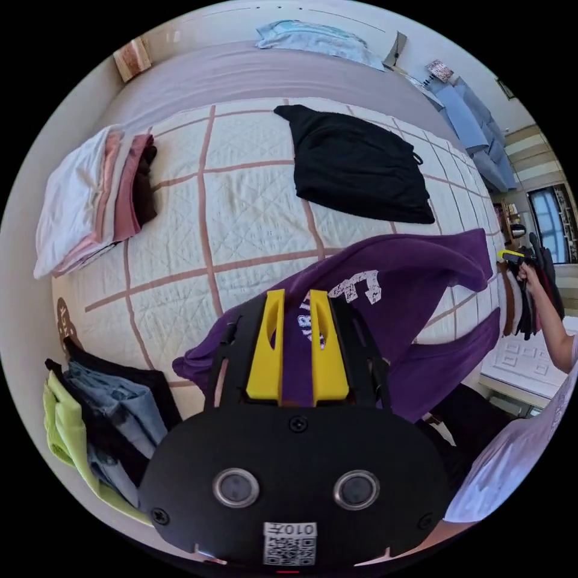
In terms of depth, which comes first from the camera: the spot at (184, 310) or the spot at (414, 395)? spot at (184, 310)
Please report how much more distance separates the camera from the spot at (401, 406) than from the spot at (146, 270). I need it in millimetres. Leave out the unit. 55
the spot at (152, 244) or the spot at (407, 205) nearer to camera spot at (152, 244)
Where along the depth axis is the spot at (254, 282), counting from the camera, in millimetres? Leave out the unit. 242
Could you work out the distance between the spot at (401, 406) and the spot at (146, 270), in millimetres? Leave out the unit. 561
